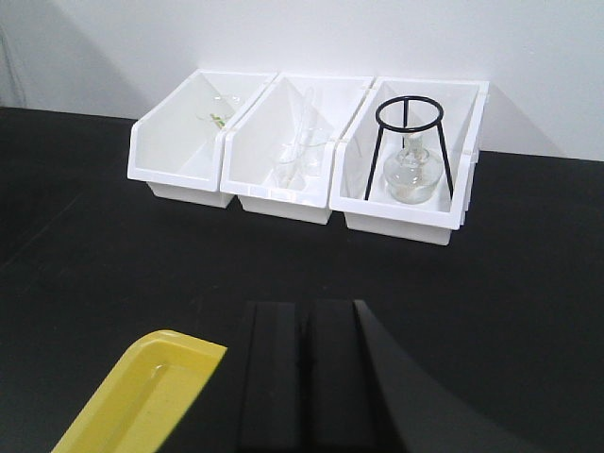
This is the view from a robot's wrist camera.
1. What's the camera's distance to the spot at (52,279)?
It's about 64.2 cm away.
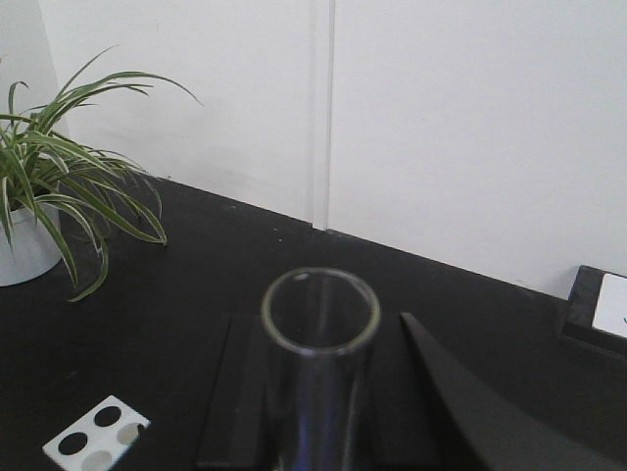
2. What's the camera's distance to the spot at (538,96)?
It's about 65.6 cm away.
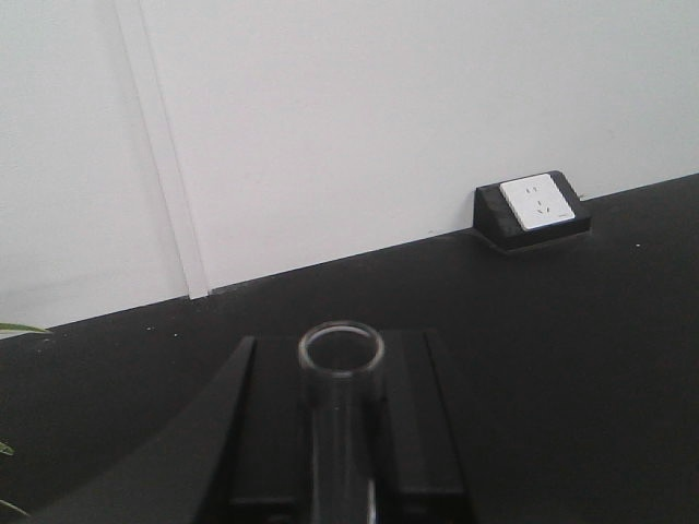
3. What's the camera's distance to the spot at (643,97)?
It's about 86.4 cm away.
